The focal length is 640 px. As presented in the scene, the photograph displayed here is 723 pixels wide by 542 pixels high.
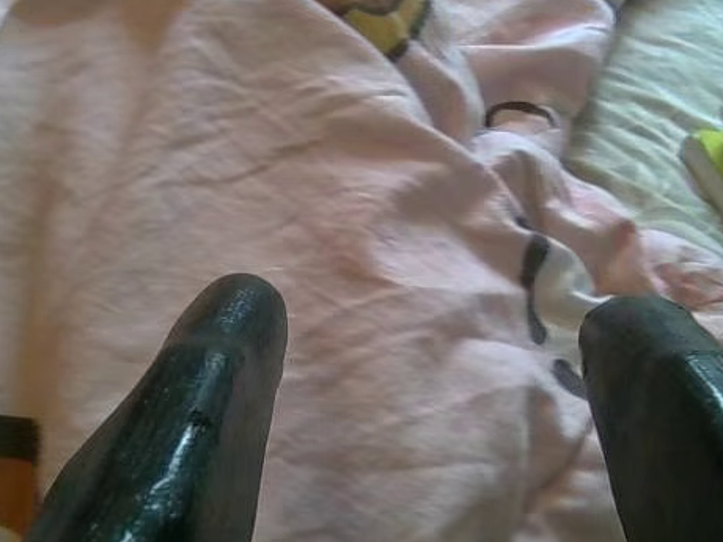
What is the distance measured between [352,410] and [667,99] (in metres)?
0.33

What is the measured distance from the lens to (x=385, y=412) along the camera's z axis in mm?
153

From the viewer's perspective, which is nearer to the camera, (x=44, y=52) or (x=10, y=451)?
(x=10, y=451)

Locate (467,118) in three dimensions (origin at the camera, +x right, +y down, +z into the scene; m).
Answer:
(0.037, -0.053, 0.220)

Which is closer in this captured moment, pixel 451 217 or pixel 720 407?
pixel 720 407

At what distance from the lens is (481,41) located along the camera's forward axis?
0.31 metres

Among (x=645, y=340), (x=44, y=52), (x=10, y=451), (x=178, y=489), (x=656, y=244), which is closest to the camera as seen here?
(x=178, y=489)

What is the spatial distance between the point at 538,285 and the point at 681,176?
162 millimetres

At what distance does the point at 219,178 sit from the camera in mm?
176

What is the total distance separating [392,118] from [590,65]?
18.1cm

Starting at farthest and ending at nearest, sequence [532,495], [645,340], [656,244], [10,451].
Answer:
[656,244] → [532,495] → [10,451] → [645,340]

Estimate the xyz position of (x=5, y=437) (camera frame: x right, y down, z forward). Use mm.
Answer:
(-87, 41, 158)

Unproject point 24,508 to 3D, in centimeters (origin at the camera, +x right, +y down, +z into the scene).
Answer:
(-8.1, 5.7, 15.4)

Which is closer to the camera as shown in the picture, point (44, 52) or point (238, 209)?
point (238, 209)

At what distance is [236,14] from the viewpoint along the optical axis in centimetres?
19.6

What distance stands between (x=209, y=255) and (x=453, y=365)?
7.0cm

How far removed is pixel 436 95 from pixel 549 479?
0.418ft

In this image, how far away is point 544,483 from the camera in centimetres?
18.4

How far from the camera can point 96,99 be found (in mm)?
195

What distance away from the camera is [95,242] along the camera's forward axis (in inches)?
6.68

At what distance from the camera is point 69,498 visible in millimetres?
60

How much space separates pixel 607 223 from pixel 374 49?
0.11m

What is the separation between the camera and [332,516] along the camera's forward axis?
14.0cm
